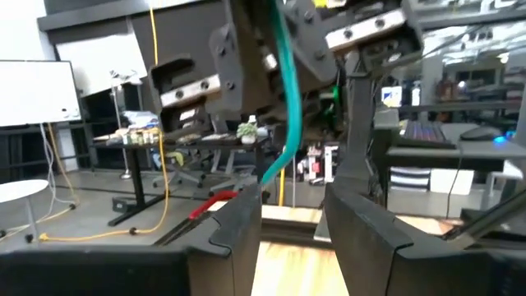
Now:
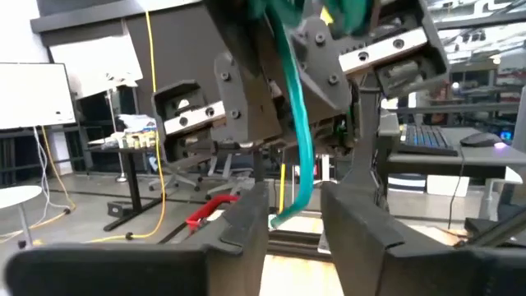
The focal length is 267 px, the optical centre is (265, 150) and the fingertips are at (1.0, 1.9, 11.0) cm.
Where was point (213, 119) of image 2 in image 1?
[208, 92]
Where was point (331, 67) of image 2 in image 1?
[318, 42]
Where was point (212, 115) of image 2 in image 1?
[207, 88]
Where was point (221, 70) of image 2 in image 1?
[216, 44]
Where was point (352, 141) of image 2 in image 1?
[341, 124]
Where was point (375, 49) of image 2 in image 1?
[358, 29]
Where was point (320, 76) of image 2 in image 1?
[308, 50]
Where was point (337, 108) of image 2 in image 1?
[323, 81]
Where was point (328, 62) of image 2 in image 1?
[315, 37]
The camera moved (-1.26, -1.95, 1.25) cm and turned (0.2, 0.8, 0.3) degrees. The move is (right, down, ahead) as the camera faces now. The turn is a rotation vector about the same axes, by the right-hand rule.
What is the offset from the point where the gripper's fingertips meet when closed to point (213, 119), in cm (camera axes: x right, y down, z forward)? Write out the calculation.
Same point in image 1: (208, 92)
Lens distortion: small
Corrected for the turn = (208, 92) rotated by (-0.2, -0.8, -0.3) degrees = (204, 93)
Disparity in y = 93 - 119 = -26 px
Pixels from centre = 93 - 150 = -57 px
Depth = (focal length * move down - pixels from centre * move ahead) / disparity = (267 * (-1.95) - (-57) * 1.25) / (-26) = (-520.65 - (-71.25)) / (-26) = -449.4 / (-26) = 17.3 cm
Right of the camera = (x - centre x) * depth / focal length = (213 - 265) * 17.3 / 267 = -3.4 cm
Down from the camera = (y - centre y) * depth / focal length = (119 - 150) * 17.3 / 267 = -2.0 cm
From the fingertips = (right, down, depth) - fingertips = (-3.4, -2.0, 17.3) - (1.0, 1.9, 11.0) = (-4.4, -3.9, 6.3) cm
Would the fingertips close on that exact spot? no
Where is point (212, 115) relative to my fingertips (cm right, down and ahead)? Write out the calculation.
Same point in image 1: (207, 88)
Lens distortion: small
Corrected for the turn = (207, 88) rotated by (-0.2, -0.8, -0.3) degrees = (203, 89)
Disparity in y = 89 - 115 = -26 px
Pixels from centre = 89 - 150 = -61 px
Depth = (focal length * move down - pixels from centre * move ahead) / disparity = (267 * (-1.95) - (-61) * 1.25) / (-26) = (-520.65 - (-76.25)) / (-26) = -444.4 / (-26) = 17.1 cm
Right of the camera = (x - centre x) * depth / focal length = (212 - 265) * 17.1 / 267 = -3.4 cm
Down from the camera = (y - centre y) * depth / focal length = (115 - 150) * 17.1 / 267 = -2.2 cm
From the fingertips = (right, down, depth) - fingertips = (-3.4, -2.2, 17.1) - (1.0, 1.9, 11.0) = (-4.4, -4.1, 6.1) cm
Would the fingertips close on that exact spot? no
